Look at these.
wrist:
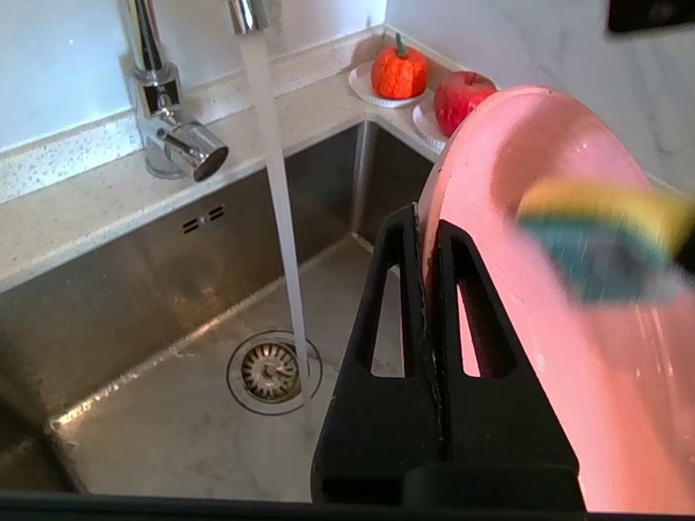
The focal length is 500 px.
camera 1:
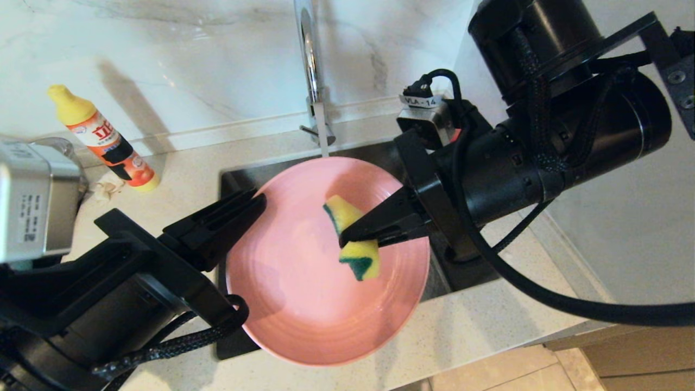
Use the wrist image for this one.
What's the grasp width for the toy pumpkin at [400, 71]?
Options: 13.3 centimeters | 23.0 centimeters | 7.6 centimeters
7.6 centimeters
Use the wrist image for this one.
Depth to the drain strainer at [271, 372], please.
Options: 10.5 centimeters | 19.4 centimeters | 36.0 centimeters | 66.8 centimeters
66.8 centimeters
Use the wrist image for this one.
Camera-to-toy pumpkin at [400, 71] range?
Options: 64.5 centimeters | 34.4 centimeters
64.5 centimeters
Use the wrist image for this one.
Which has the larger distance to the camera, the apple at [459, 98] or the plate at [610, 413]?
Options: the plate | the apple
the apple
